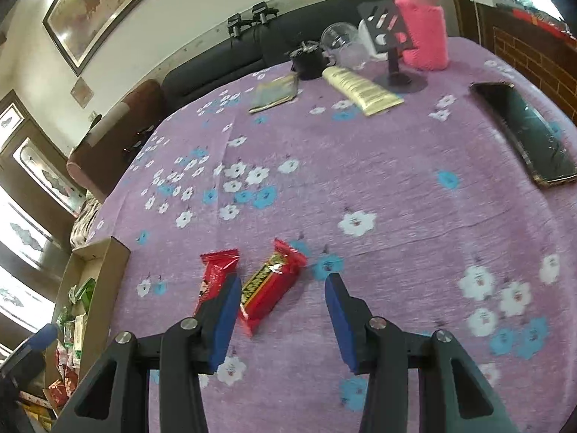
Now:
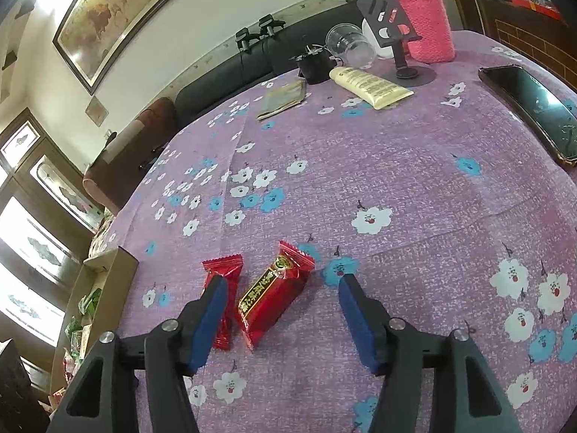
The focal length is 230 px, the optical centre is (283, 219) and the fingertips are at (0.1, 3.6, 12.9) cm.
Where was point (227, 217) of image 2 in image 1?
[221, 211]
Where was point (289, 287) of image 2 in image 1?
[283, 280]
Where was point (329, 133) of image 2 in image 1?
[320, 135]
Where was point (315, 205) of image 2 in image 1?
[306, 205]
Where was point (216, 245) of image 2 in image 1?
[211, 237]
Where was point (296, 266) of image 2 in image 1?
[289, 262]
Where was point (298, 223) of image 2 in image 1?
[290, 221]
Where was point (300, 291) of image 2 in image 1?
[292, 283]
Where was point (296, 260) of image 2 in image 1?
[290, 257]
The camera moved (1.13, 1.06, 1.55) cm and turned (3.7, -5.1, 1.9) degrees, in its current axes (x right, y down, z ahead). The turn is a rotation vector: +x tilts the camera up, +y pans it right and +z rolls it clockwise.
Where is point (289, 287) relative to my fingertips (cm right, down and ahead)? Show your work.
In image 1: (283, 280)
Lens distortion: small
Without the rotation = (283, 280) rotated by (-3.7, 5.1, -1.9) degrees = (306, 296)
Shift in x = 306 − 289 = 17 px
Pixels from centre = 306 − 283 = 23 px
Depth = (focal length × move right − pixels from centre × move ahead) / shift = (230 × 1.13 − 23 × 1.55) / 17 = (259.9 − 35.65) / 17 = 224.25 / 17 = 13.2 cm
Right of the camera = (x − centre x) × depth / focal length = (289 − 283) × 13.2 / 230 = 0.3 cm
Down from the camera = (y − centre y) × depth / focal length = (287 − 219) × 13.2 / 230 = 3.9 cm
From the fingertips = (right, down, depth) − fingertips = (0.3, 3.9, 13.2) − (0.1, 3.6, 12.9) = (0.2, 0.3, 0.3) cm
Is that point where the fingertips would close? yes
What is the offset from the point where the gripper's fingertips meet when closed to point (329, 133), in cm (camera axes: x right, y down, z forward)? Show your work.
In image 1: (320, 135)
Lens distortion: small
Without the rotation = (320, 135) rotated by (-3.7, 5.1, -1.9) degrees = (338, 149)
Shift in y = 149 − 133 = 16 px
Pixels from centre = 149 − 219 = -70 px
Depth = (focal length × move down − pixels from centre × move ahead) / shift = (230 × 1.06 − (-70) × 1.55) / 16 = (243.8 − (-108.5)) / 16 = 352.3 / 16 = 22.0 cm
Right of the camera ≈ 4.7 cm
Down from the camera ≈ -8.7 cm
From the fingertips = (right, down, depth) − fingertips = (4.7, -8.7, 22.0) − (0.1, 3.6, 12.9) = (4.6, -12.3, 9.1) cm
Is that point where the fingertips would close? no
